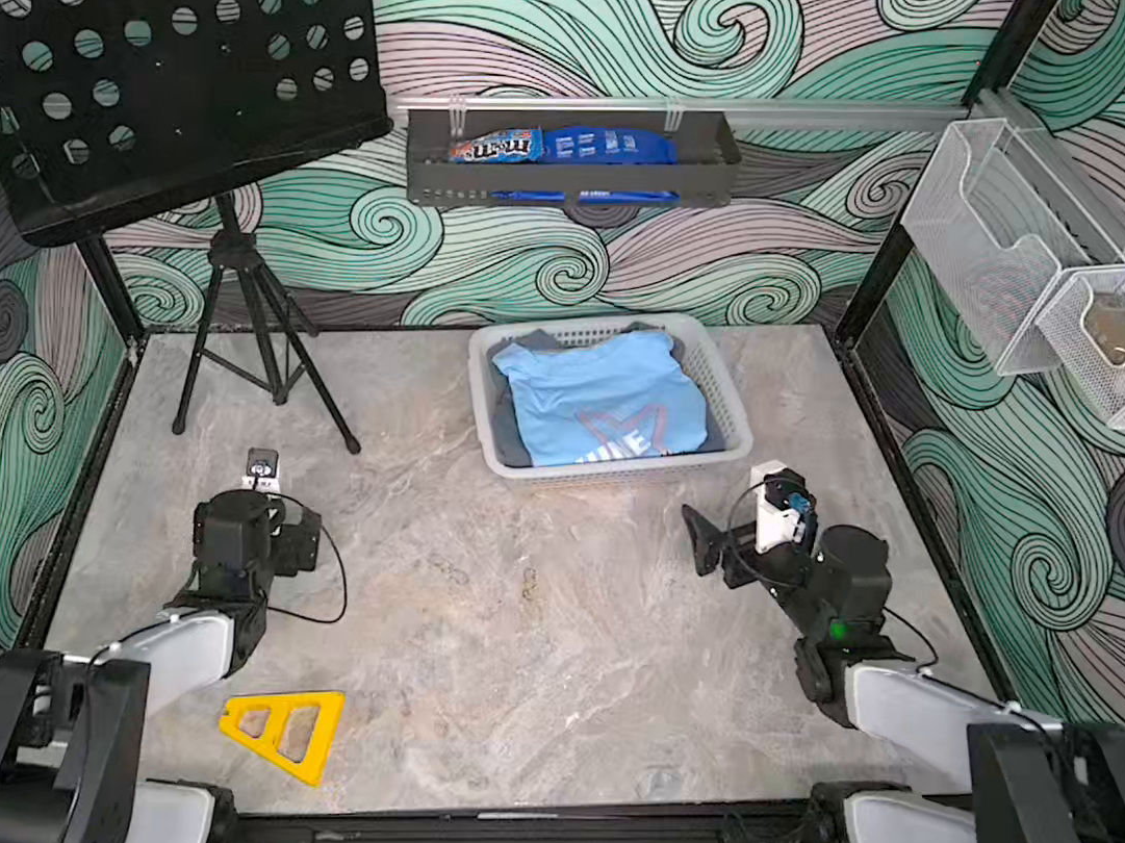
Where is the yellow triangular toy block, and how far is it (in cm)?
(289, 724), 84.1 cm
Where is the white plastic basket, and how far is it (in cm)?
(730, 435), 100.8 cm
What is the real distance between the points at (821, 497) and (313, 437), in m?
0.722
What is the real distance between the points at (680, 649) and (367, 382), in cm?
58.5
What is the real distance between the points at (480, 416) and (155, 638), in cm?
52.3
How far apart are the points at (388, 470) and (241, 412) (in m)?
0.244
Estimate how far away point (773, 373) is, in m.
1.192
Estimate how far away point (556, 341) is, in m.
1.107
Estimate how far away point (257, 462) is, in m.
0.804
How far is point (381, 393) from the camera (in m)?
1.162
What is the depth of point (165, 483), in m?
1.049
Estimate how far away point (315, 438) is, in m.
1.103
